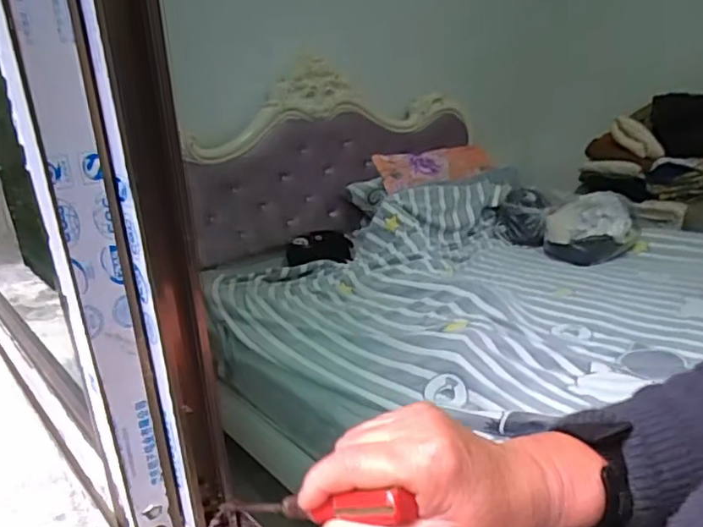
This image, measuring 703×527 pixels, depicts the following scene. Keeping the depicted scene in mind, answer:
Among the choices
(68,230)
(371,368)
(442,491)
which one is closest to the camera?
(442,491)

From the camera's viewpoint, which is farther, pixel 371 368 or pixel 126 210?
pixel 371 368

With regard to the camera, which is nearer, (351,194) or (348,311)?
(348,311)

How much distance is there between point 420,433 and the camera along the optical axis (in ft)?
0.889

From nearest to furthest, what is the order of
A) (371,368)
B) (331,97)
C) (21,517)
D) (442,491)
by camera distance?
(442,491) < (21,517) < (371,368) < (331,97)

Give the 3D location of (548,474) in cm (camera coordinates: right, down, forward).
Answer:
(9.9, 10.7, 28.8)

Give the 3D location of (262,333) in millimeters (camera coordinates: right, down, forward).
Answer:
(-260, 209, 1659)

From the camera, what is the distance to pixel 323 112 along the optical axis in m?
2.531

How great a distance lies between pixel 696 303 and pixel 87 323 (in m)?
1.891

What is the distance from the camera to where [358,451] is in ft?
0.890

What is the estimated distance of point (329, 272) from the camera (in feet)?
6.871

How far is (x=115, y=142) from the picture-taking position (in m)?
0.283

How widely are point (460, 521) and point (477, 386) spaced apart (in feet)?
3.452

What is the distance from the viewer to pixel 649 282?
202.9 cm

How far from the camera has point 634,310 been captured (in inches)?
69.82

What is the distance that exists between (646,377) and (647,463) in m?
1.238

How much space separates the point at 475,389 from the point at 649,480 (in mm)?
995

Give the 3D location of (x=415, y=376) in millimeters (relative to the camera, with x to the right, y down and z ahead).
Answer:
(150, 270, 1360)

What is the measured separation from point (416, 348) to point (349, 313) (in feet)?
1.308

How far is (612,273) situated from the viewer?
7.090 ft

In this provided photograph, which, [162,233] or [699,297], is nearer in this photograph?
[162,233]

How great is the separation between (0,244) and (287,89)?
5.012 ft

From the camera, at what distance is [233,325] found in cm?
175.8
